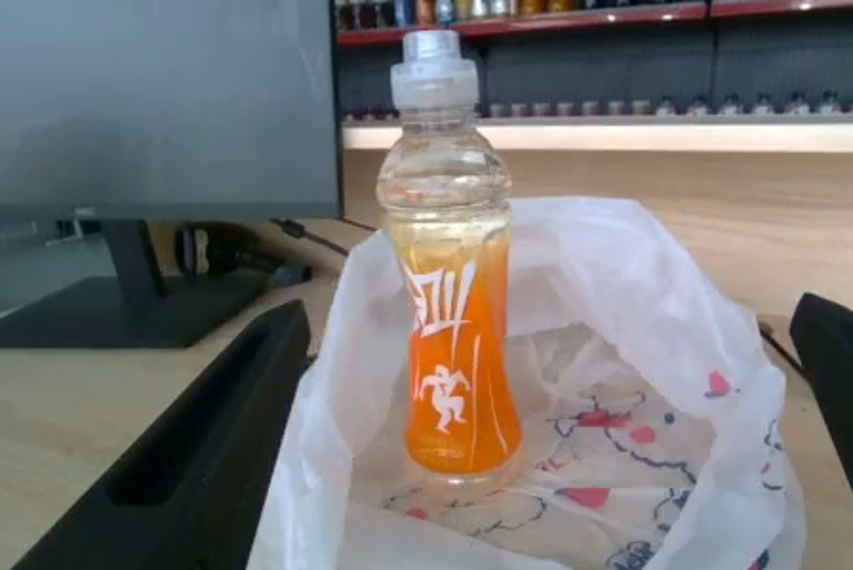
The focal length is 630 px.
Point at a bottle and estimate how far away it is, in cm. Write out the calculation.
Location: (442, 180)
Edges: (401, 264), (506, 259)
Span in pixels = sqrt((506 - 401)^2 + (264 - 259)^2) = 105 px
Actual span ≈ 5.4 cm
Distance from the camera = focal length * actual span / span in pixels = 630 * 5.4 / 105 = 32.4 cm
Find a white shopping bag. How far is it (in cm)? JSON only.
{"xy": [623, 555], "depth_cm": 31.2}
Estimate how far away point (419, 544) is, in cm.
32.1
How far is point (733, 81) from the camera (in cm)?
182.3
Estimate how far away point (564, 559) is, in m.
0.31
